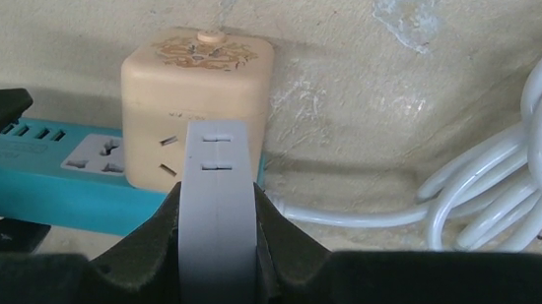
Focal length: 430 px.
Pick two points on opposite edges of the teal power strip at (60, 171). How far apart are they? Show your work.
True span ≈ 5.6 cm
Endpoints: (52, 225), (68, 124)
Span in pixels = √((68 - 52)² + (225 - 124)²) = 102 px
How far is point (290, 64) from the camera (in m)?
0.206
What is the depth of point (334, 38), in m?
0.197
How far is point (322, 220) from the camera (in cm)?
22.5
